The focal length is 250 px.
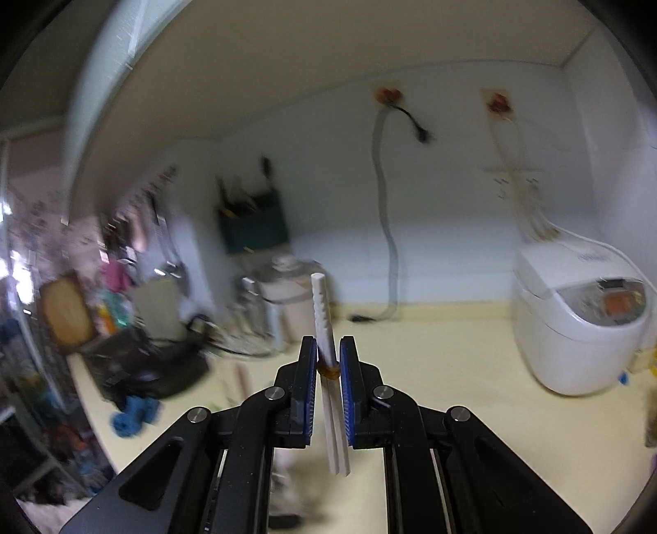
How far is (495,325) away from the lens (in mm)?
524

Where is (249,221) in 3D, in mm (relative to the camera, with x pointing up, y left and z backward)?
(176, 223, -713)

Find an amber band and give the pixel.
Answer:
(329, 371)

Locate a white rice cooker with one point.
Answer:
(575, 321)

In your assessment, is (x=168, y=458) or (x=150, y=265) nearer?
(x=168, y=458)

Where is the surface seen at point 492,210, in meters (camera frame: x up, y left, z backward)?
(0.168, -0.400, -0.491)

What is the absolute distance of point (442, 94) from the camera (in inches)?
17.32

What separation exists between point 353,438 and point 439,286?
623 mm

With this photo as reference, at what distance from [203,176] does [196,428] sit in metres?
0.844

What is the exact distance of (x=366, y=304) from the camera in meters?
0.727

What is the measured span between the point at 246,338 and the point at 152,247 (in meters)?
0.579

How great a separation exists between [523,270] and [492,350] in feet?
0.616

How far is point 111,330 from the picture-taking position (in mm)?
1033

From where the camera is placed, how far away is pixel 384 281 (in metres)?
0.681

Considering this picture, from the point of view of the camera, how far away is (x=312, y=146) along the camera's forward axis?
24.93 inches

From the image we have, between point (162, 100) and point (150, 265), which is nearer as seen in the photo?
point (162, 100)

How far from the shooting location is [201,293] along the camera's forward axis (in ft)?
2.529

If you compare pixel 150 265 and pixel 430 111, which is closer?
pixel 430 111

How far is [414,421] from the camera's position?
0.064m
